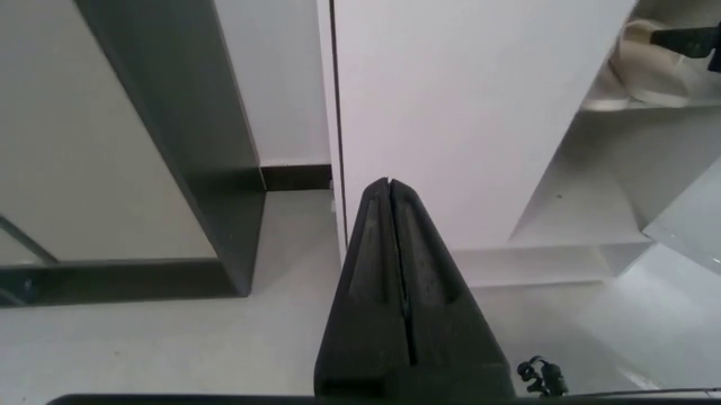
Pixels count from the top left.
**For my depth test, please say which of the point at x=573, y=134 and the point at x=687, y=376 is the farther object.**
point at x=573, y=134

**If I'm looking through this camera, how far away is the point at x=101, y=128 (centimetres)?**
35.3

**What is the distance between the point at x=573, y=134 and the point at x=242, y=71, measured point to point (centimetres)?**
61.4

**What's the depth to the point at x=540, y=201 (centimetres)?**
60.9

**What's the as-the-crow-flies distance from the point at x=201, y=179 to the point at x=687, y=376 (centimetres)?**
78.6

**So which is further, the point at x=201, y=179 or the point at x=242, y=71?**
point at x=242, y=71

